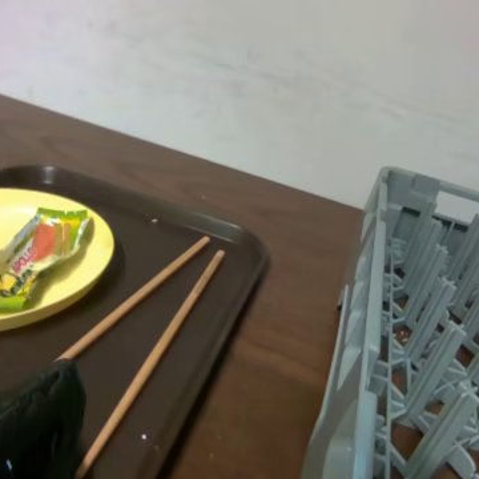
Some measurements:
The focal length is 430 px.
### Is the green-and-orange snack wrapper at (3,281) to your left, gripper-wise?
Yes

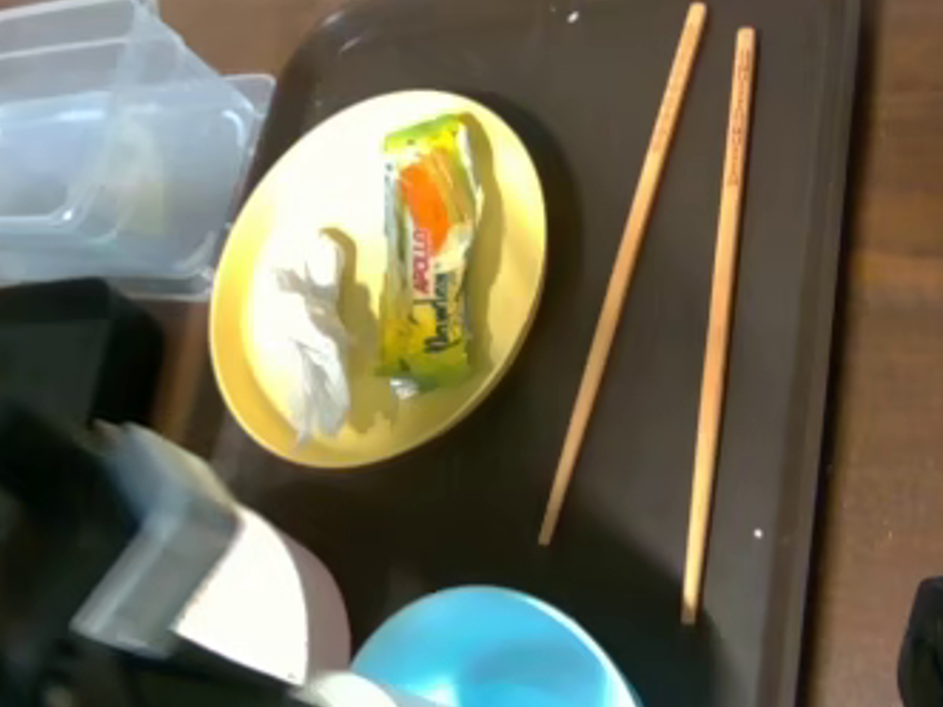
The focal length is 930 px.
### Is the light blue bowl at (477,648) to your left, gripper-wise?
No

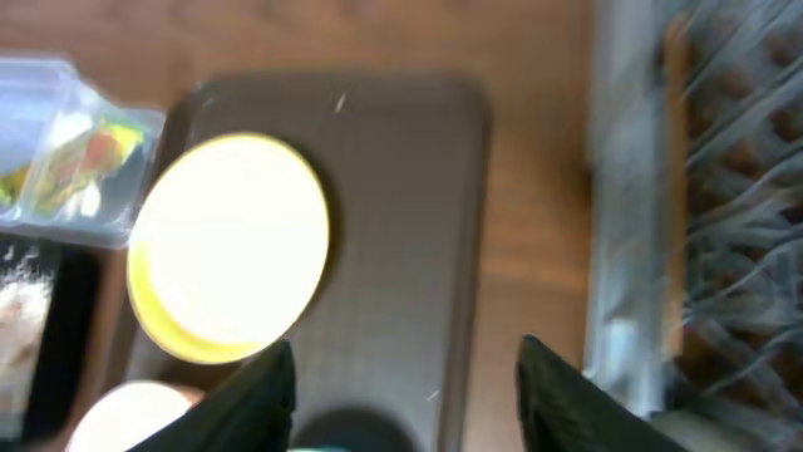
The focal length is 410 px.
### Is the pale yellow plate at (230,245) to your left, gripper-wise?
Yes

